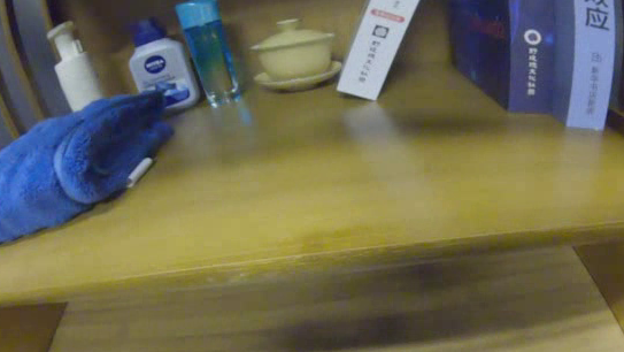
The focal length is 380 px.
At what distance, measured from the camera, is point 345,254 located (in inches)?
5.66

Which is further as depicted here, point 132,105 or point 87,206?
point 132,105

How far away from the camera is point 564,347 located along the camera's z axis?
0.186m

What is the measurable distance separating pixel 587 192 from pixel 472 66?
22.7 centimetres

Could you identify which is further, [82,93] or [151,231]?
[82,93]

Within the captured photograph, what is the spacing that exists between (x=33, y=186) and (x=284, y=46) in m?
0.245

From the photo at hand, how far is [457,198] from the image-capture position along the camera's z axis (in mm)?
165

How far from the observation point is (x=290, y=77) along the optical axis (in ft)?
1.181

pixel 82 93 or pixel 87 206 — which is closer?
pixel 87 206

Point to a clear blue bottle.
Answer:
(206, 48)

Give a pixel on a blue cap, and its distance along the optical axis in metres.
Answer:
[147,32], 0.358 metres

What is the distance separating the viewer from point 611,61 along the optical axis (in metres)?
0.189

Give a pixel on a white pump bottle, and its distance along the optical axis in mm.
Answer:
[74, 67], 353 mm

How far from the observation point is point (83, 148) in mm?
205

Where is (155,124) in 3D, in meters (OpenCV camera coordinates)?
(-0.134, -0.059, 0.310)

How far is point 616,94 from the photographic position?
0.684 feet

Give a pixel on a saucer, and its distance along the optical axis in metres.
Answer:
[299, 84], 0.361 metres

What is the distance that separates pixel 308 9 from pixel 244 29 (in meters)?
0.080

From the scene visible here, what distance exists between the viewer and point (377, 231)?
152 mm

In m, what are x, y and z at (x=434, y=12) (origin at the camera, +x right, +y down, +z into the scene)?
(0.136, -0.241, 0.402)

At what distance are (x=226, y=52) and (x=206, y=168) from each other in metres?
0.197
